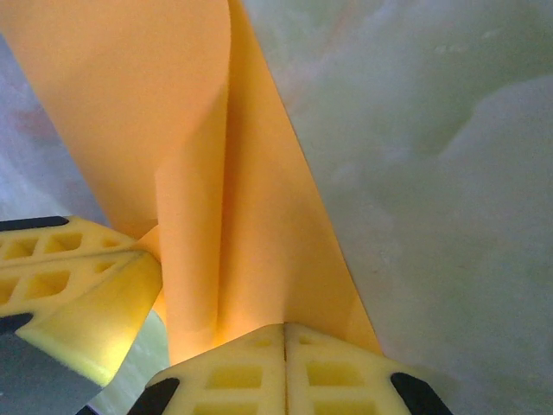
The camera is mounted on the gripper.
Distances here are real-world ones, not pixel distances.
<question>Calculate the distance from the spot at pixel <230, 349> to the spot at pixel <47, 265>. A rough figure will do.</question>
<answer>7 cm</answer>
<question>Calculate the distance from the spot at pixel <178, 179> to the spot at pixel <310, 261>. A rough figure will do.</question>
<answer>4 cm</answer>
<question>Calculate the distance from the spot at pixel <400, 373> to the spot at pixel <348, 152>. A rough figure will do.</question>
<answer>4 cm</answer>
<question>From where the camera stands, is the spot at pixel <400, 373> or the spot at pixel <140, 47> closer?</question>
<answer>The spot at pixel <400, 373></answer>
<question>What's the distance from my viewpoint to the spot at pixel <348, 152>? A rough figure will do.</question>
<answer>6 cm</answer>
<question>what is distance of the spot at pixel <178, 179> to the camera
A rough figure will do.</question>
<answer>9 cm</answer>
